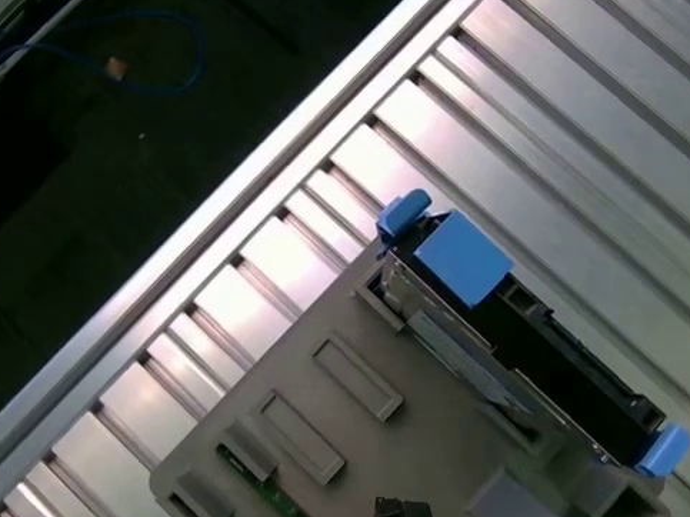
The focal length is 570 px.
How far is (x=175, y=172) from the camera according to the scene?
1207 millimetres

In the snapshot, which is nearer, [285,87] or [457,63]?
[457,63]

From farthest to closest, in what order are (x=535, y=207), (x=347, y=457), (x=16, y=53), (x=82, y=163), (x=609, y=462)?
(x=82, y=163) > (x=16, y=53) > (x=535, y=207) > (x=347, y=457) > (x=609, y=462)

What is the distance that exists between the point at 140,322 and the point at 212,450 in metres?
0.087

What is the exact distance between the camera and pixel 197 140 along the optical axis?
47.83 inches

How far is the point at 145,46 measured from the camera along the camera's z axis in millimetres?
1252

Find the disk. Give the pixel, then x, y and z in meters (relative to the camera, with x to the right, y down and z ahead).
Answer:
(517, 339), at (0.054, 0.025, 0.174)

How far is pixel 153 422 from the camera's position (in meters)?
0.328

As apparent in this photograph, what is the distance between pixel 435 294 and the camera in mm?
180

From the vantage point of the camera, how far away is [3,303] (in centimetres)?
118.5

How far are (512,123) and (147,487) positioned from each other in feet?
1.006

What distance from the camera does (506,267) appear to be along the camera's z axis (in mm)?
175

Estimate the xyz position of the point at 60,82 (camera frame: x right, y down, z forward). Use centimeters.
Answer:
(-60.9, -37.7, 124.7)

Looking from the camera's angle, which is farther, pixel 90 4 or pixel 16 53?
pixel 90 4

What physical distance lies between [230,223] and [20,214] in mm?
1057

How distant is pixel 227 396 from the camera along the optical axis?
0.320 m

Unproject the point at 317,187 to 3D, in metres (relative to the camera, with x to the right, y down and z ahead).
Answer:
(-0.016, -0.042, 0.346)

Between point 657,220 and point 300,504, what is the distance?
0.267 metres
